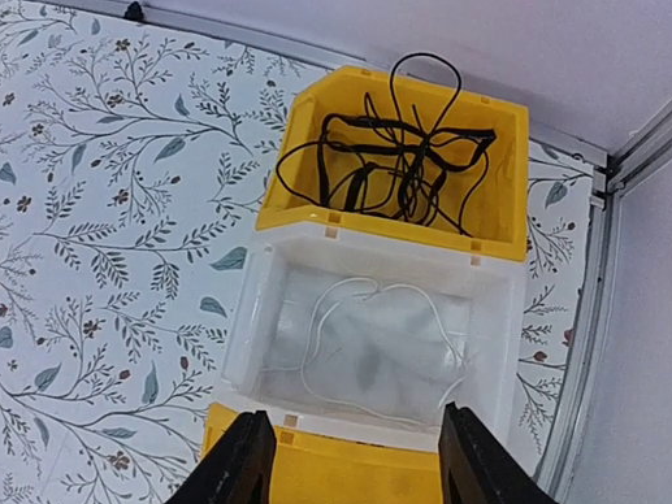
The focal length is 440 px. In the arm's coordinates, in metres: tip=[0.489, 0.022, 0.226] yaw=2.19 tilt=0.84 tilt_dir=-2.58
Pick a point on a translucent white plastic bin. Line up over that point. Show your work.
Translucent white plastic bin: at (381, 374)
Where the gripper would land: (332, 398)
Offset right in the image ~ 0.035 m
Offset up in the image ~ 0.017 m
Image right, in the arm's axes = (cos(yaw), sin(yaw)) = (cos(2.19), sin(2.19)) = (-0.580, 0.814)
Image up, in the arm's axes = (-sin(yaw), cos(yaw)) = (-0.814, -0.580)
Move = offset right * image right + offset up * image up = 0.035 * (-0.580, 0.814) + 0.017 * (-0.814, -0.580) = (-0.034, 0.019) m
New position = tip + move = (0.489, 0.022) + (-0.034, 0.019) = (0.455, 0.041) m
Distance to move = sqrt((-0.034)**2 + 0.019**2) = 0.039 m
Lined up to begin with (within 0.02 m)? 0.039 >= 0.02, so no
